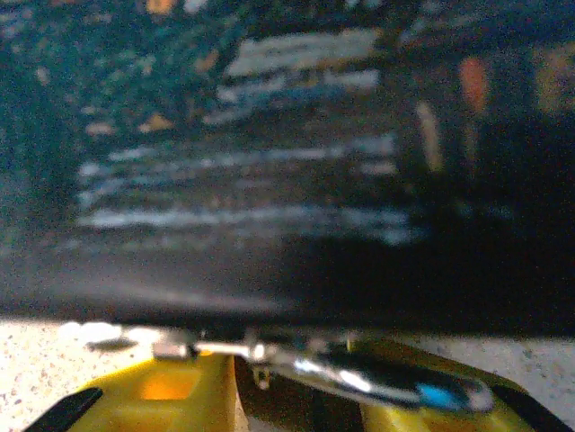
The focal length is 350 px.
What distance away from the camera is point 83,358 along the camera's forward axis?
0.387 feet

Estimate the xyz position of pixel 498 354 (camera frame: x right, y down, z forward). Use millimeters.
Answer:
(54, 35, 90)

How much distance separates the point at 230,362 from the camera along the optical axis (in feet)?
0.255

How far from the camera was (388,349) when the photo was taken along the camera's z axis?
0.077 meters

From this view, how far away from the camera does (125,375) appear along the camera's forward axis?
6.8 cm

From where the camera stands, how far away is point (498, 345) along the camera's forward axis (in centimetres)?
9.0

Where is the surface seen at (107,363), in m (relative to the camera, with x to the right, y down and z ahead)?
(-0.060, 0.047, 0.115)

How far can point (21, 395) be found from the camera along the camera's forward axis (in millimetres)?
120

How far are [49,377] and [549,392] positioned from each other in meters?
0.150

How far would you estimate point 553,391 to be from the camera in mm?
85

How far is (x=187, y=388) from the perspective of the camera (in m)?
0.072
